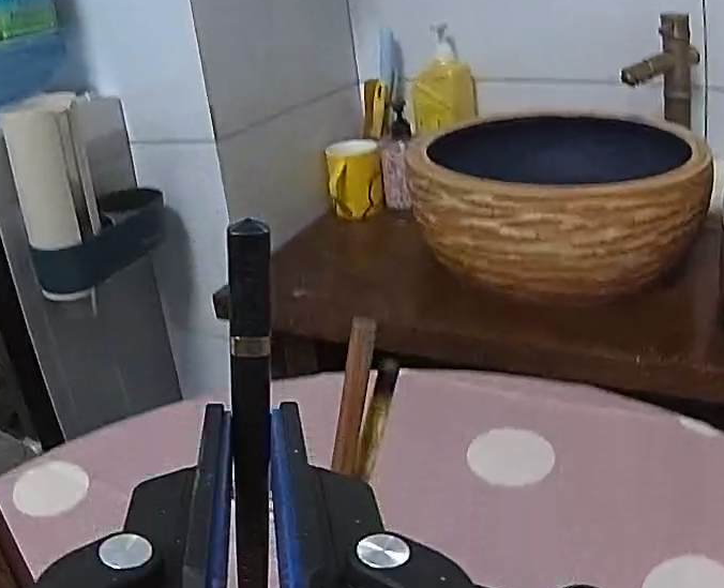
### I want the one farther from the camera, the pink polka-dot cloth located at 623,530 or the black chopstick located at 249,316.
the pink polka-dot cloth

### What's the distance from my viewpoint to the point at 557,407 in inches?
approximately 22 inches

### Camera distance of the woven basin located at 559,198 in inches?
approximately 24 inches

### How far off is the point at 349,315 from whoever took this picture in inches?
approximately 29 inches

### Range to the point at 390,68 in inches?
approximately 41 inches

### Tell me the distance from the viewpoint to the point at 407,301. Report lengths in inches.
approximately 30 inches

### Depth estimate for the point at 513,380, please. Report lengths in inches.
approximately 23 inches

